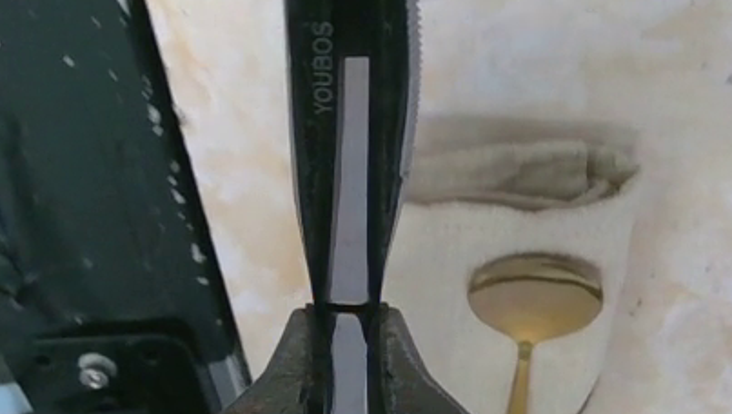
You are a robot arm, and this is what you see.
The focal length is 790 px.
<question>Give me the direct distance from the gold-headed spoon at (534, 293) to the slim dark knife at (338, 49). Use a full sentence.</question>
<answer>The direct distance between the gold-headed spoon at (534, 293) and the slim dark knife at (338, 49) works out to 153 mm.</answer>
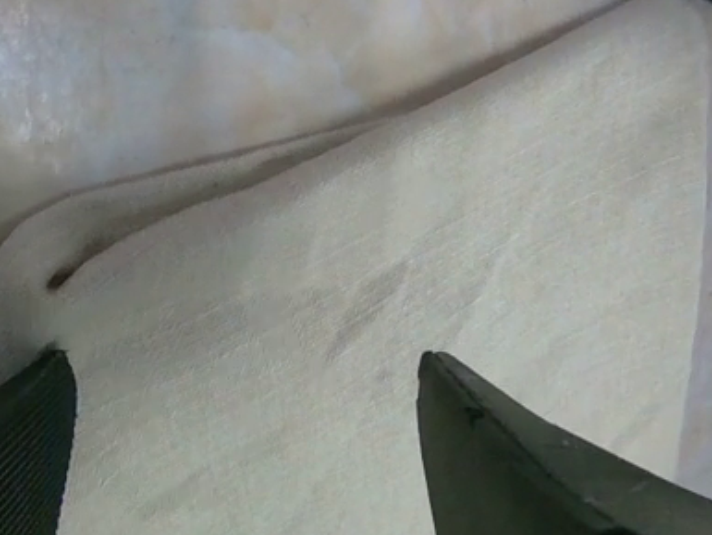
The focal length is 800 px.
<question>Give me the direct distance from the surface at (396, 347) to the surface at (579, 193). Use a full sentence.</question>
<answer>The direct distance between the surface at (396, 347) and the surface at (579, 193) works out to 89 mm.</answer>
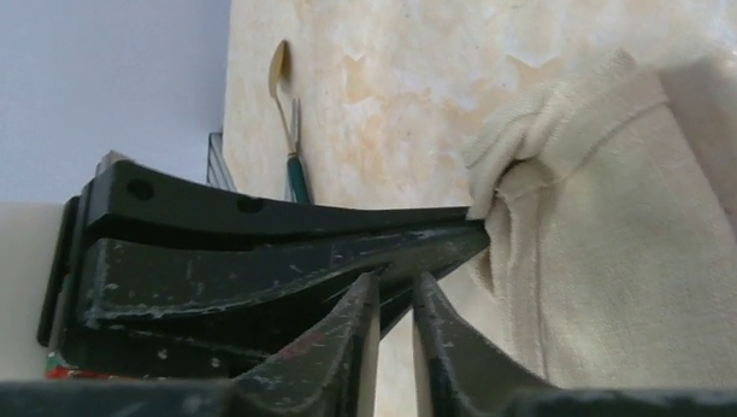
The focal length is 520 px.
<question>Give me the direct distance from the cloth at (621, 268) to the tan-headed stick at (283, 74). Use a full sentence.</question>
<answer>The direct distance between the cloth at (621, 268) and the tan-headed stick at (283, 74) works out to 349 mm.</answer>
